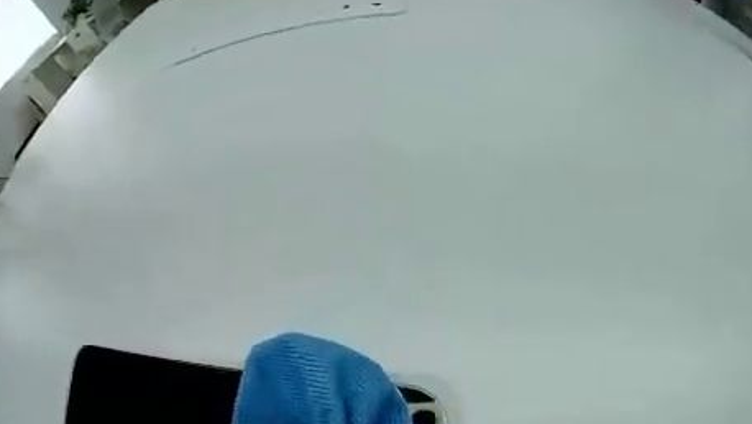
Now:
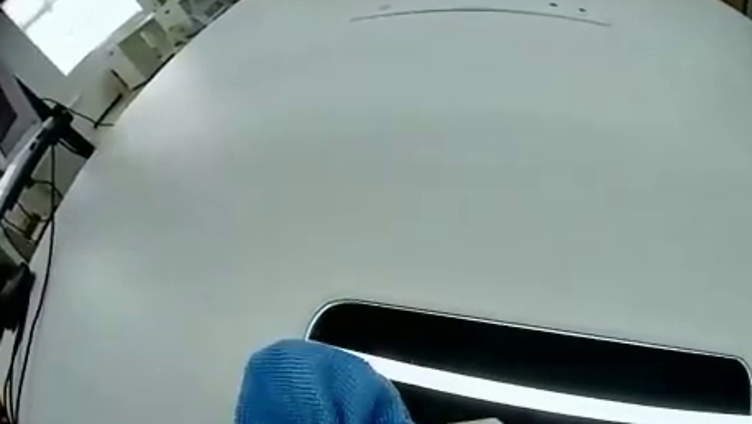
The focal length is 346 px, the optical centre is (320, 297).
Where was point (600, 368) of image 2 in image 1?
[228, 399]
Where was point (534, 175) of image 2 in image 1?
[216, 216]
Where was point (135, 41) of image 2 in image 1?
[50, 66]
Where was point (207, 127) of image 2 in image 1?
[45, 196]
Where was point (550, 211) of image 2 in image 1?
[217, 251]
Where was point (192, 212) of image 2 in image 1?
[28, 279]
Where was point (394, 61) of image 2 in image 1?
[165, 113]
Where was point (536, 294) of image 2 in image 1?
[186, 334]
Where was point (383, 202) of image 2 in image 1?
[112, 265]
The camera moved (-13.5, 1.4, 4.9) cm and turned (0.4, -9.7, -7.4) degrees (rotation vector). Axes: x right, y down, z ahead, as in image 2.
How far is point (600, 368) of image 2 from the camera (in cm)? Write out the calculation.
Same point in image 1: (228, 399)
Lens distortion: too large to triangulate
Depth ≈ 10.4 cm
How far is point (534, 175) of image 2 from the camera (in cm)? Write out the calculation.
Same point in image 1: (216, 216)
Lens distortion: too large to triangulate
Depth ≈ 15.1 cm
